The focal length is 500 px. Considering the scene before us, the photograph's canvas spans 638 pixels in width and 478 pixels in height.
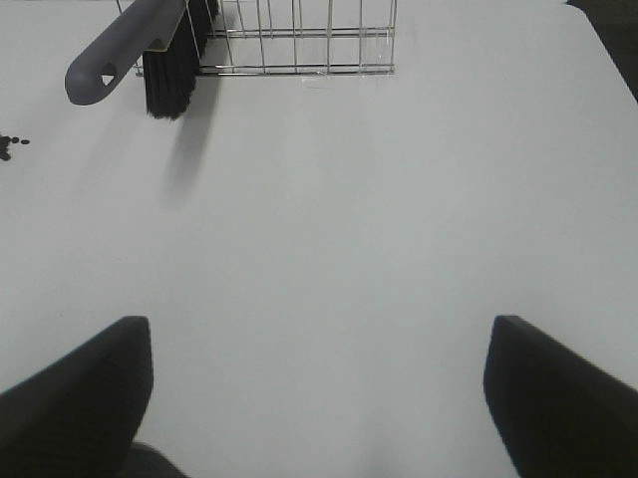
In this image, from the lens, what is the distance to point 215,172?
0.485m

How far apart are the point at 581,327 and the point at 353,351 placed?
17.1 centimetres

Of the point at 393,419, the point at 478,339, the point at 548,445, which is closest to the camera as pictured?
the point at 548,445

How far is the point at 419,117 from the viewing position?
1.739 ft

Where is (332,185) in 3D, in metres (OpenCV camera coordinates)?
(0.013, -0.034, 0.471)

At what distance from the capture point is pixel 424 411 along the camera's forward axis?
0.338 m

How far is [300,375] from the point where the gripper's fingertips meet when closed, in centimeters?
24.8

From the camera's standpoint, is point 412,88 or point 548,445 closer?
point 548,445

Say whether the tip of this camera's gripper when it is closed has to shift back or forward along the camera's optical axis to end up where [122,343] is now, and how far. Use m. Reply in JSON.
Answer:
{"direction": "back", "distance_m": 0.020}

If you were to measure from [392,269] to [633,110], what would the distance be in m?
0.332

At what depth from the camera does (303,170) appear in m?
0.484

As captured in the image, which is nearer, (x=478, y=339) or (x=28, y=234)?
(x=478, y=339)

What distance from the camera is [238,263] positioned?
417 mm

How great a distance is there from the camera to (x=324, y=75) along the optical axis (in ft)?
1.905

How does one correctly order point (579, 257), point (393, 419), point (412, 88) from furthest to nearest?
point (412, 88) > point (579, 257) > point (393, 419)

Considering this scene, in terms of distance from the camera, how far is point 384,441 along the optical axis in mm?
327

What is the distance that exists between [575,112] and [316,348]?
0.376 metres

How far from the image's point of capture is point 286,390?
34.9cm

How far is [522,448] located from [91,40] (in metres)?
0.682

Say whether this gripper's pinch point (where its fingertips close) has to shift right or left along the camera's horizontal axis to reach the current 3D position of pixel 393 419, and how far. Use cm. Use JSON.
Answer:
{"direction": "right", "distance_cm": 4.9}

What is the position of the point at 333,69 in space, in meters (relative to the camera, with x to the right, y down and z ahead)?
(0.017, -0.180, 0.587)

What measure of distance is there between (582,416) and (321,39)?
607mm

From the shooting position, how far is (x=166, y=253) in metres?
0.426

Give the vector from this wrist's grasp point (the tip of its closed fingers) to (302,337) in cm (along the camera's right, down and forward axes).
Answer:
(-1.3, 5.5, 25.4)

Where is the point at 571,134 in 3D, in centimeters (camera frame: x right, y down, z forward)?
(25.4, -8.8, 50.5)

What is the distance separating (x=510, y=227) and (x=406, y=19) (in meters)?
0.347
